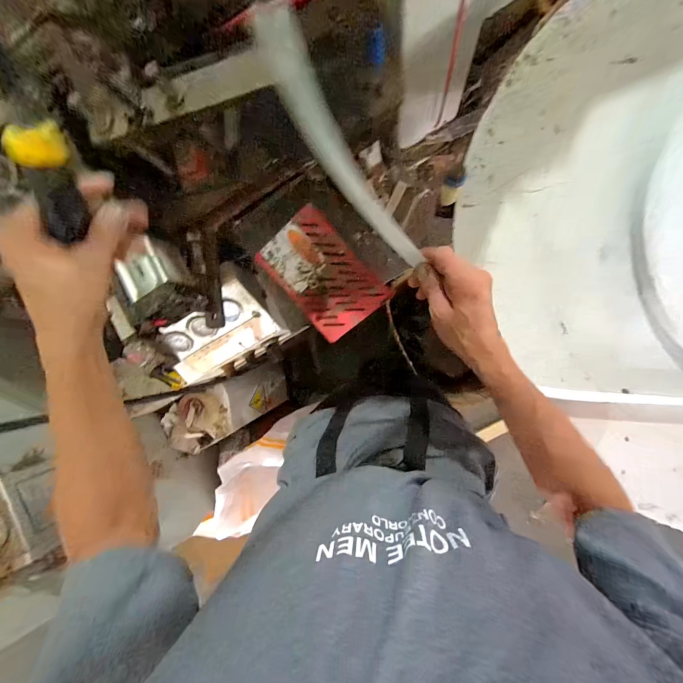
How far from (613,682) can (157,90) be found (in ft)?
1.988

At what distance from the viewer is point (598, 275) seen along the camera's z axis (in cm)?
37.9

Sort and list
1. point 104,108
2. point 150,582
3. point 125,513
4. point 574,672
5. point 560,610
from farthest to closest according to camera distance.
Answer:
point 104,108
point 125,513
point 150,582
point 560,610
point 574,672

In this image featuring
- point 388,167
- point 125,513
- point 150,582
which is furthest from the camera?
point 388,167

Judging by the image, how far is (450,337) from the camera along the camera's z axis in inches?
12.33

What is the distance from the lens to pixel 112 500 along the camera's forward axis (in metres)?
0.300

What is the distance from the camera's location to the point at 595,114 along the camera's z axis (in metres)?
0.377

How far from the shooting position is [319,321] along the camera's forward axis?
18.89 inches

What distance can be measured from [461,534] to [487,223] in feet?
1.198

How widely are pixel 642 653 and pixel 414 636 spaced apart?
5.14 inches

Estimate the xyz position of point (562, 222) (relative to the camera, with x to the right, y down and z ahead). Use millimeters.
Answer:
(290, -156, 382)

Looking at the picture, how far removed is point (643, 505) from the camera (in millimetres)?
379

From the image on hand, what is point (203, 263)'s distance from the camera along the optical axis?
1.680 feet

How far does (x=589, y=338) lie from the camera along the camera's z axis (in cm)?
38.8

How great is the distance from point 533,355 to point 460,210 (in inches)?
8.89

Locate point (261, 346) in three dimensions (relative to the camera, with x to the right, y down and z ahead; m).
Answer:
(-0.195, 0.011, 0.708)

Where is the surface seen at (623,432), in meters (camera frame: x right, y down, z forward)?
(0.368, 0.119, 0.380)

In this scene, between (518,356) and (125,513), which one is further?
(518,356)

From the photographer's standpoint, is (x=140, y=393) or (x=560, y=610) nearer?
(x=560, y=610)

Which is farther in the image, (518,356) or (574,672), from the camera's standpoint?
(518,356)

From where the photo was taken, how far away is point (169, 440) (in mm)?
842

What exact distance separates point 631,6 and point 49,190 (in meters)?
0.679

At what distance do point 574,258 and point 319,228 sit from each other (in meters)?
0.370
